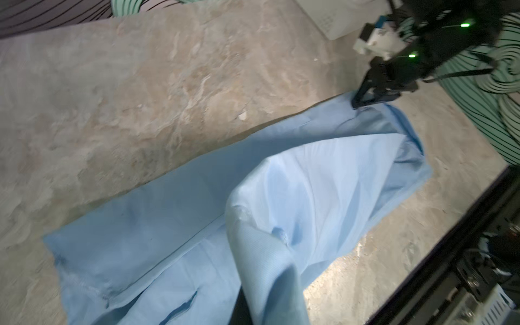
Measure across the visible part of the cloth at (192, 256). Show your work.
Actual size ≈ 65.5 cm
Edge pixels: (66, 312), (424, 155)
Size in pixels = √((424 - 66)² + (312 - 155)²) = 391 px
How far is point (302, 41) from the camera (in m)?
0.466
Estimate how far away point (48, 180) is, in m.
0.273
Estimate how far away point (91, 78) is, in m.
0.334
